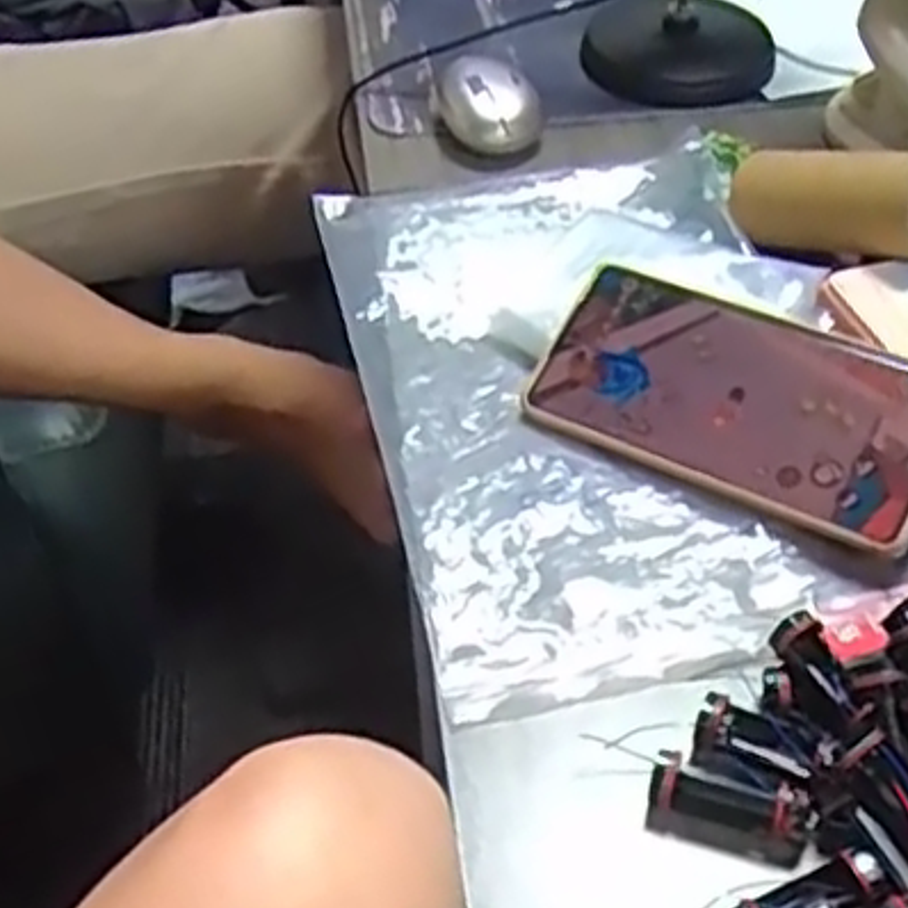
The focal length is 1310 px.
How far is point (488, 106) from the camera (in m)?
0.666
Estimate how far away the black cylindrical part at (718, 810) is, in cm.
40.0
